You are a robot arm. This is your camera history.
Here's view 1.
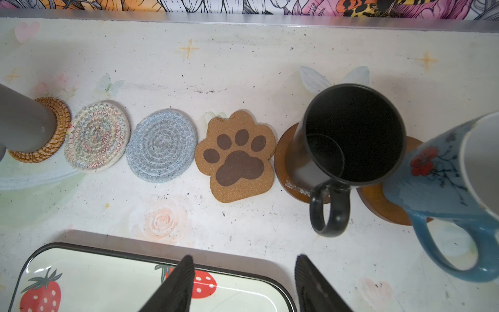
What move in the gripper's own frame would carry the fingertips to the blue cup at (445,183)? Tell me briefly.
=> Roughly 154mm to the right, 16mm up and 50mm forward.
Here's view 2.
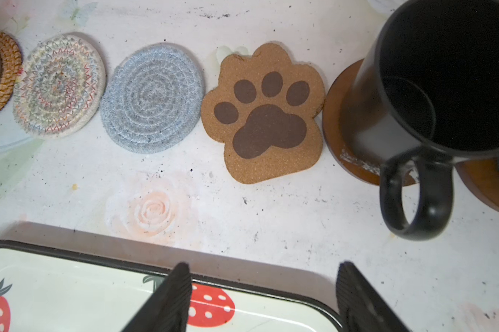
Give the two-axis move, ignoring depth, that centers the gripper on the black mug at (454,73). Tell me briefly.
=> About 131mm to the right and 47mm up.
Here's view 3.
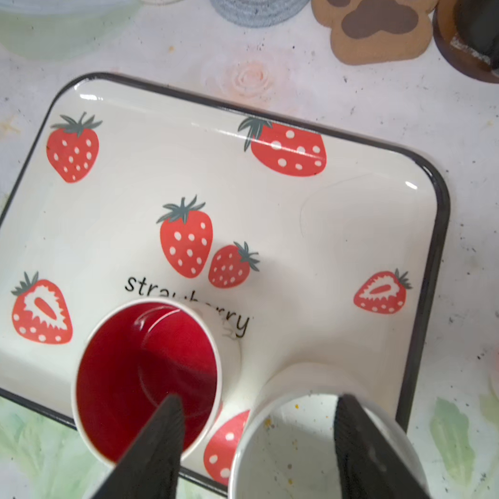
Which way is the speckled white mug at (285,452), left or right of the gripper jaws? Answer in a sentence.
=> Pretty sure it's right.
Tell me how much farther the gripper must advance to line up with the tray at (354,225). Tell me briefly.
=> Around 172mm forward.
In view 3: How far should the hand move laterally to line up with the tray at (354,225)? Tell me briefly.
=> For the tray at (354,225): 81mm to the right.
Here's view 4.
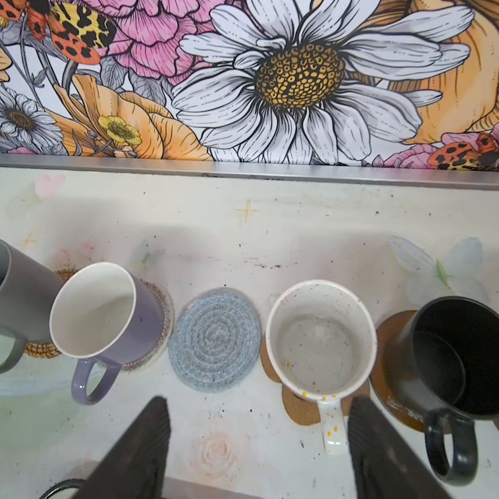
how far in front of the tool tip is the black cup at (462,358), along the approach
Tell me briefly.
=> 161mm ahead.
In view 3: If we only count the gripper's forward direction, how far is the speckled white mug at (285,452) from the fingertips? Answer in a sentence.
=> That'd be 74mm.
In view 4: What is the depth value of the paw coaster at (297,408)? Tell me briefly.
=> About 326mm.
